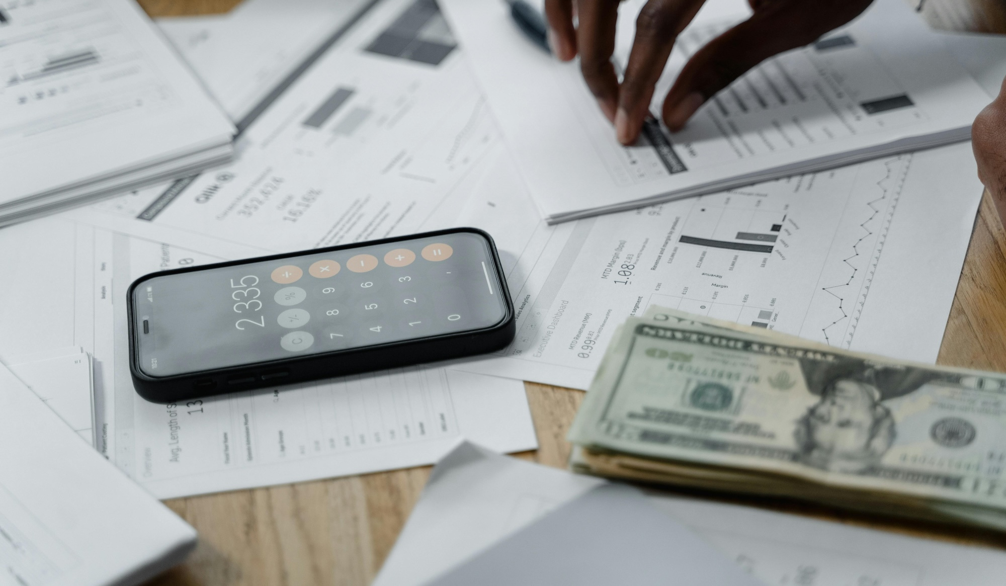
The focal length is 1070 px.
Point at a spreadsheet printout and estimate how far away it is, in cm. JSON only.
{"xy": [738, 260], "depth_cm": 43.8}
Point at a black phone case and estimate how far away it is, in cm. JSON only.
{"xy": [319, 360], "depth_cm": 39.1}
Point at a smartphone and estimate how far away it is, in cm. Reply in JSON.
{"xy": [318, 315], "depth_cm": 40.5}
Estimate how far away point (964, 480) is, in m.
0.346
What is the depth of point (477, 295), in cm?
41.1
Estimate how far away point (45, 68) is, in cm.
52.8
